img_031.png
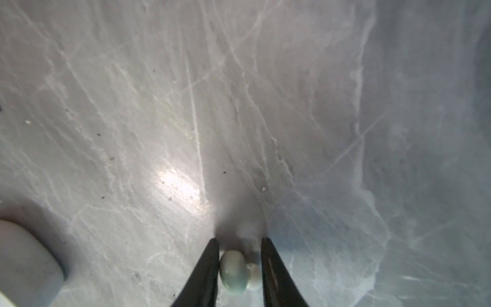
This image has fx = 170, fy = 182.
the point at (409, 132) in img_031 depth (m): 0.08
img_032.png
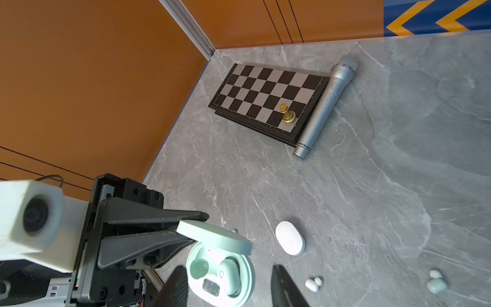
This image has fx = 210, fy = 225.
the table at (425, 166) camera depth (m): 0.37
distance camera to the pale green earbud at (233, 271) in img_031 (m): 0.09
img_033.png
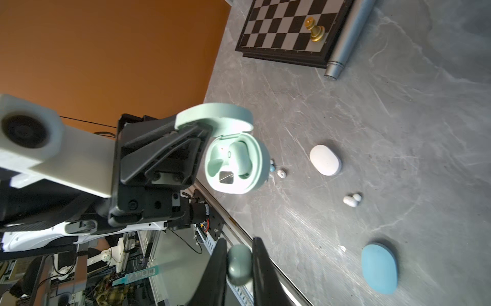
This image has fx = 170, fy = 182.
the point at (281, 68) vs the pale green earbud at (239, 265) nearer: pale green earbud at (239, 265)
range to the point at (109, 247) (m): 1.18
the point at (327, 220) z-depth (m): 0.33
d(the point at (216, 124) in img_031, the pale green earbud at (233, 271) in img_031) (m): 0.07
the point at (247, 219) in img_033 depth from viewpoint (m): 0.47
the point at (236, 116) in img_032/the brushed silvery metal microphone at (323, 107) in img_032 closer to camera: brushed silvery metal microphone at (323, 107) in img_032
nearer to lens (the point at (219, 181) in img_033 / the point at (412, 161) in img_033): point at (219, 181) in img_033
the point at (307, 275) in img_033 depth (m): 0.34
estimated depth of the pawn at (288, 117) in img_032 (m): 0.48
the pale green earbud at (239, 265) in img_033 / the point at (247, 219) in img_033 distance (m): 0.41
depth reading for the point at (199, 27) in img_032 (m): 0.81
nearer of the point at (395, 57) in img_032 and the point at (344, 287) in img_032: point at (344, 287) in img_032
